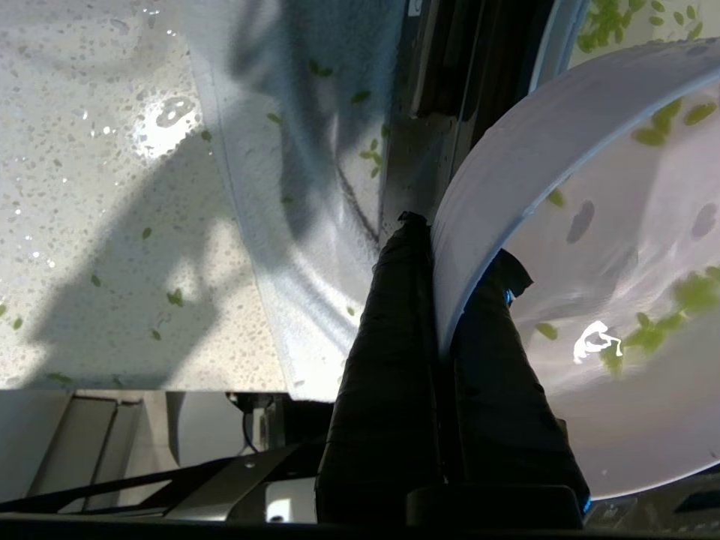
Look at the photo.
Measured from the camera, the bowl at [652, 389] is 15.8 centimeters away.
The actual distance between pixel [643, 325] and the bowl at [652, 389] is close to 2.2 centimeters.
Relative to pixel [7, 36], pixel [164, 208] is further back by 5.7 centimeters.
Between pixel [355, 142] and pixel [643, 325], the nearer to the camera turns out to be pixel [643, 325].
